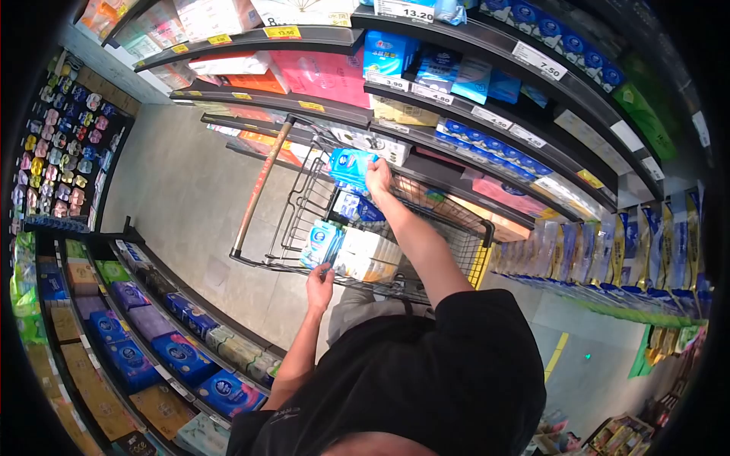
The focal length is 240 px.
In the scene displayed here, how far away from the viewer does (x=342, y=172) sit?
67.7 cm

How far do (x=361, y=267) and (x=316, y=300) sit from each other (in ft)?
0.688

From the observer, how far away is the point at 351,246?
0.726 meters

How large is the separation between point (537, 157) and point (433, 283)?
1.386ft

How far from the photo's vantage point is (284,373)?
1.269 feet

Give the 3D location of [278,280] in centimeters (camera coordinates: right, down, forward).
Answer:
(-58.0, 36.4, 149.5)

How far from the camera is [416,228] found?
0.438 m

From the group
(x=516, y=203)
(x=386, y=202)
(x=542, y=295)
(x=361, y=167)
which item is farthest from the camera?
(x=542, y=295)

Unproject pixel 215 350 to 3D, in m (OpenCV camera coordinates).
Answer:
(-0.965, 0.804, 1.140)

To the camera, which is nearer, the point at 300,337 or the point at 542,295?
the point at 300,337

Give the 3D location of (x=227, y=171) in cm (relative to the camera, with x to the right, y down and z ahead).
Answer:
(-108.0, -44.0, 159.5)

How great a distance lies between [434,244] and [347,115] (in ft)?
1.631

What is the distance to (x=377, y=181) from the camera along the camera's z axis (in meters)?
0.569

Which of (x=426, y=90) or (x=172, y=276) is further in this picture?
(x=172, y=276)

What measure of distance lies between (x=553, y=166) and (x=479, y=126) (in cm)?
22.6

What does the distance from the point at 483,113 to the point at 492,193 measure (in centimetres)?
53.7

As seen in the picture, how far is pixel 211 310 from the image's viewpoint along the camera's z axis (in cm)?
145.4

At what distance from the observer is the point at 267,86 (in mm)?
681

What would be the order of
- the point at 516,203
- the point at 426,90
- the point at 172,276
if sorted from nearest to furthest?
the point at 426,90
the point at 516,203
the point at 172,276

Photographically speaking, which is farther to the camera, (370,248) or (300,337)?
(370,248)

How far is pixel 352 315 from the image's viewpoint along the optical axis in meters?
0.673

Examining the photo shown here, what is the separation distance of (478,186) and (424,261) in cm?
64.7

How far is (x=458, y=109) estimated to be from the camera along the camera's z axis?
0.436 metres
